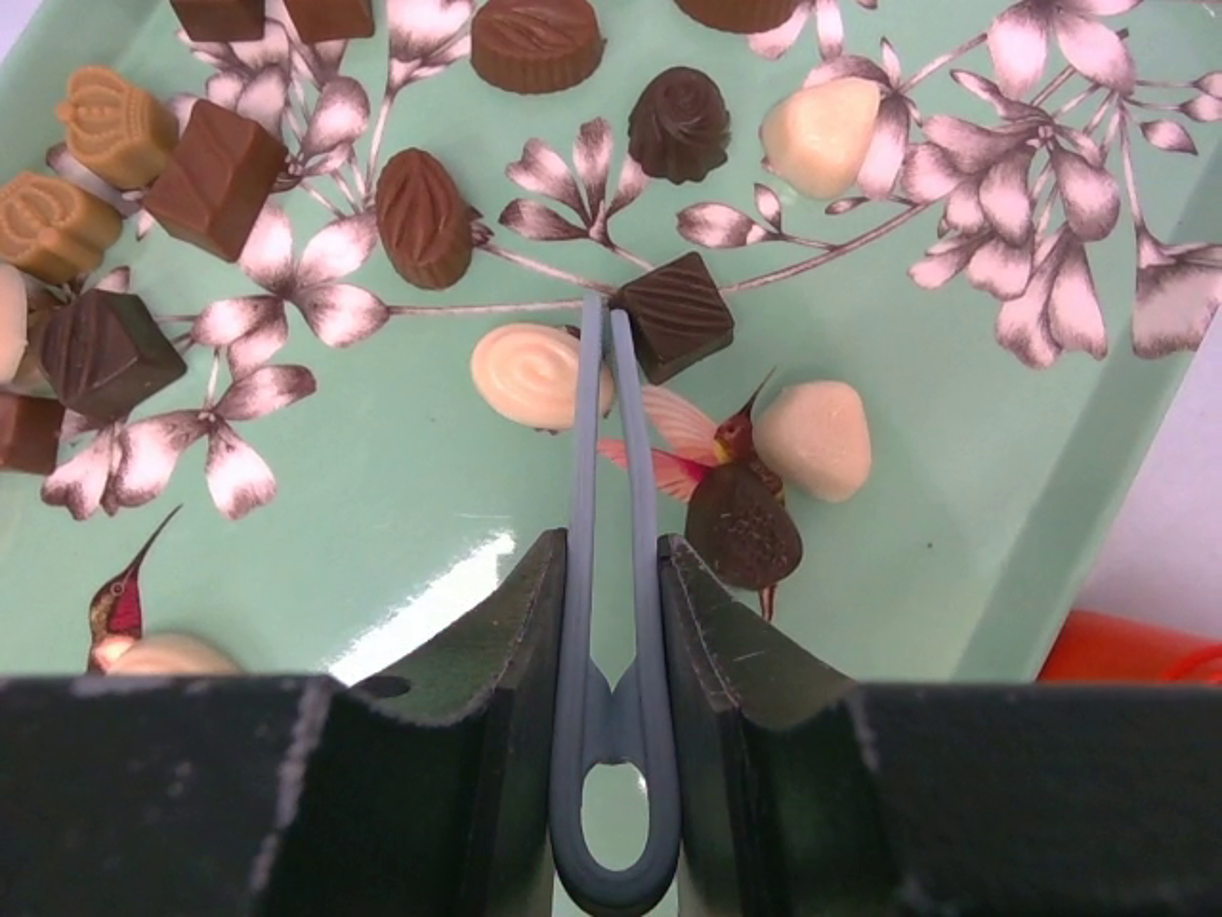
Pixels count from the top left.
The physical length of the chocolate at 214,186 comes to roughly 3 cm.
The Euclidean distance from the chocolate at 214,186 to the tray at 944,574 measures 22 cm.
The estimated depth of the chocolate at 214,186 from the camera is 19 cm.
